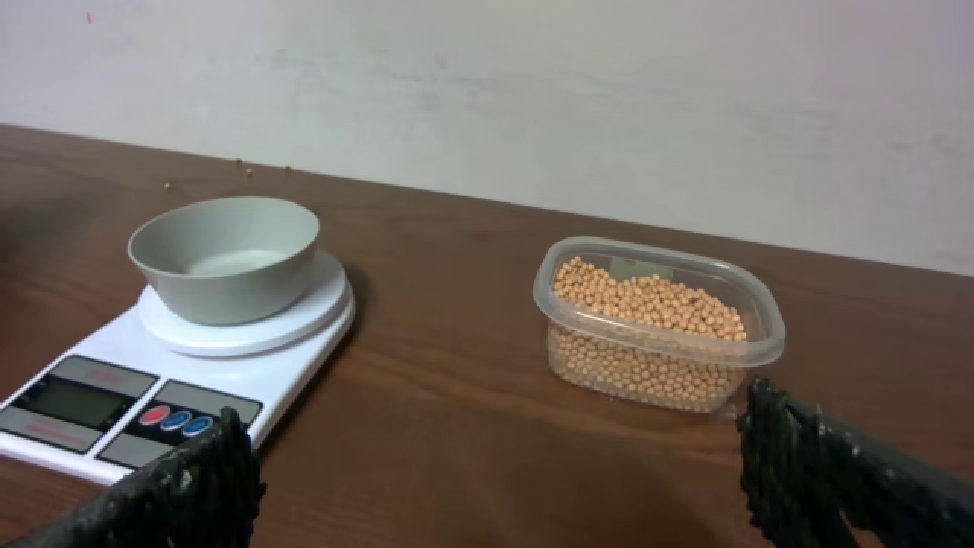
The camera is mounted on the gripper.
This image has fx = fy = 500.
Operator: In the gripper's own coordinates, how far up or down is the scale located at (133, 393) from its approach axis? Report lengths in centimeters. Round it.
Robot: down: 12cm
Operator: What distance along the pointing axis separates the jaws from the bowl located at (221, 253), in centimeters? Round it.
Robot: 28cm
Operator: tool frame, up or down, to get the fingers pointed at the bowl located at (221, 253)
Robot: down
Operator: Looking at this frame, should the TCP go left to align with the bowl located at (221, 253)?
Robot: yes
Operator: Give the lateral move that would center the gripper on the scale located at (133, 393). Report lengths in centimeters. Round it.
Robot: left: 21cm
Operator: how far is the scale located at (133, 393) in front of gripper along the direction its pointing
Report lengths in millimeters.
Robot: 163mm
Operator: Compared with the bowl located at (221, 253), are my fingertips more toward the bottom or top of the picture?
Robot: bottom
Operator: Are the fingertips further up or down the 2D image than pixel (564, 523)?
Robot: up
